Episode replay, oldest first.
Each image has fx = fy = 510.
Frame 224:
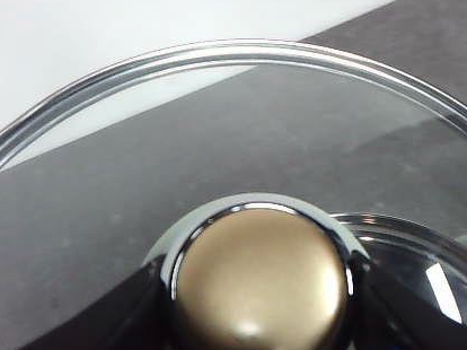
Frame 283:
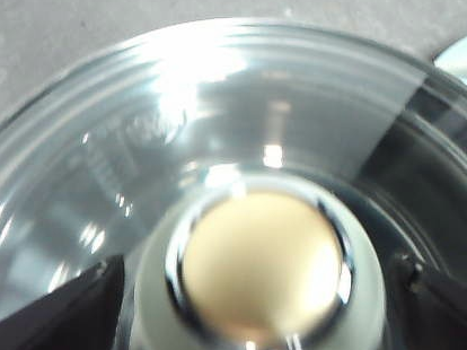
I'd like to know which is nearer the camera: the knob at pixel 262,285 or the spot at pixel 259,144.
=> The knob at pixel 262,285.
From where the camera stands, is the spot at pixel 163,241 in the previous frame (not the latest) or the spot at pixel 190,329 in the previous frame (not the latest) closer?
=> The spot at pixel 190,329 in the previous frame (not the latest).
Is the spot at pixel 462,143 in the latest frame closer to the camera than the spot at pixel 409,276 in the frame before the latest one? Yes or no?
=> Yes.
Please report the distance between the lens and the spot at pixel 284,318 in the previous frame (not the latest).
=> 10.2 centimetres.
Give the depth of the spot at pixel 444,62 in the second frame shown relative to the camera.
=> 35.3 centimetres.
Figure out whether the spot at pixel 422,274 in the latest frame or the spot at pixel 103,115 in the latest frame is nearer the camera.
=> The spot at pixel 422,274 in the latest frame.
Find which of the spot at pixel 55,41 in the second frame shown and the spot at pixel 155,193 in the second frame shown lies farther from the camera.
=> The spot at pixel 55,41 in the second frame shown.
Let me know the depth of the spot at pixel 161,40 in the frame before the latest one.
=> 76.1 centimetres.
